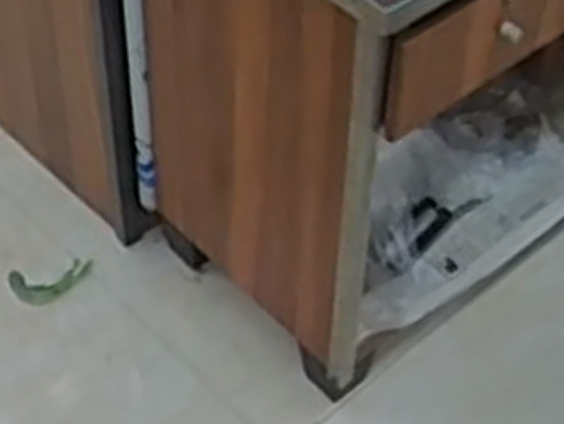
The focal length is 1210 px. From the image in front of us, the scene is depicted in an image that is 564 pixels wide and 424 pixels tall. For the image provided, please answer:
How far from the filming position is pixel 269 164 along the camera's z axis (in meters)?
1.495

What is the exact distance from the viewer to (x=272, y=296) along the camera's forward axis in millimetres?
1670

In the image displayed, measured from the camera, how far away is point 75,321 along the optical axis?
182.7 centimetres

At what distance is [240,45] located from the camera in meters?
1.419

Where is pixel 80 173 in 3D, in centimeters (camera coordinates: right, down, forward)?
(-31.9, -6.0, 190.5)

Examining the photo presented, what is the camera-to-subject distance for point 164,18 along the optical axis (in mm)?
1518

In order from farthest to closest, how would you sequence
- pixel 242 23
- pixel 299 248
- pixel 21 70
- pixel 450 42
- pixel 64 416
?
pixel 21 70, pixel 64 416, pixel 299 248, pixel 242 23, pixel 450 42

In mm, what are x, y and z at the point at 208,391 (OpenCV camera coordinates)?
(-105, 257, 1762)

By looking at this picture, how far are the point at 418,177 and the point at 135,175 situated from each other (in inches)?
16.41

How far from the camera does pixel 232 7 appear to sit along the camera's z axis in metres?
1.388

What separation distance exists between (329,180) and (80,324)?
59.8 cm

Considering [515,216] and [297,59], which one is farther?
[515,216]

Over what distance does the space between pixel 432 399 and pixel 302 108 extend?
517 millimetres

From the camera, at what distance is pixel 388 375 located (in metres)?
1.693

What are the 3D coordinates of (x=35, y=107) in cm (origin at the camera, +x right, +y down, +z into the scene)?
(-39.2, -16.7, 191.0)

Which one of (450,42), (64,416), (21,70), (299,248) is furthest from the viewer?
(21,70)

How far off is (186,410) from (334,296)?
328 mm

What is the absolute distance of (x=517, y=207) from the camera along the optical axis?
5.934 ft

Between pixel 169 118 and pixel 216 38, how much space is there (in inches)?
8.68

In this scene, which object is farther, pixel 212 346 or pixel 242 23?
pixel 212 346

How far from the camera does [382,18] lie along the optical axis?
115.0 cm

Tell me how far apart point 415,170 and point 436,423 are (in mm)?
357

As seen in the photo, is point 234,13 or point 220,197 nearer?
point 234,13
